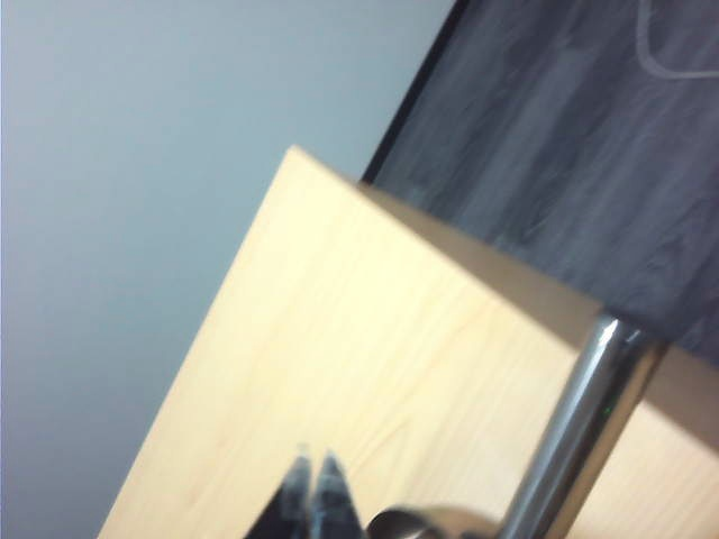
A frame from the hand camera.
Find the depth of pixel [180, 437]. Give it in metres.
0.583

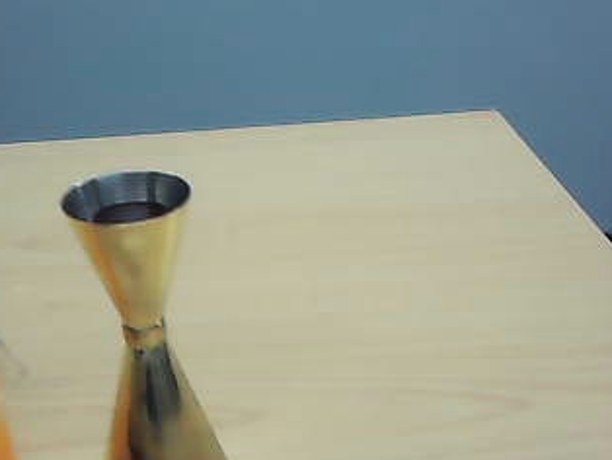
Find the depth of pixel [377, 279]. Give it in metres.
0.492

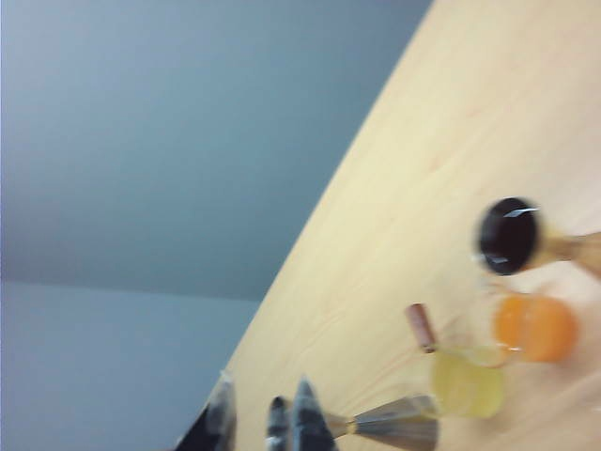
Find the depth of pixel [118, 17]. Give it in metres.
1.477

